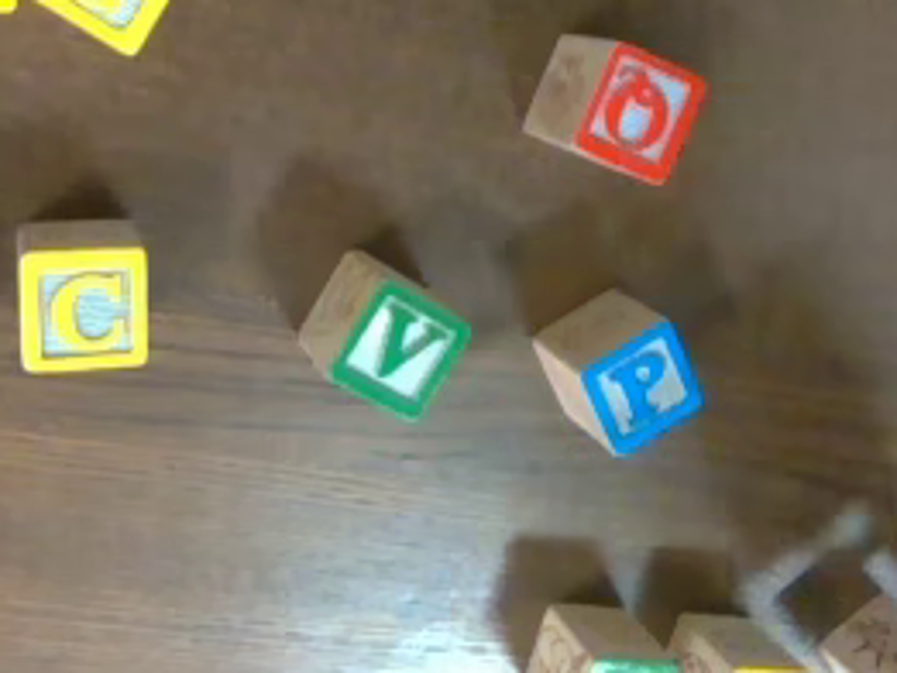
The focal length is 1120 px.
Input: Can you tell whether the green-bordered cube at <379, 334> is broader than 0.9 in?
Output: Yes
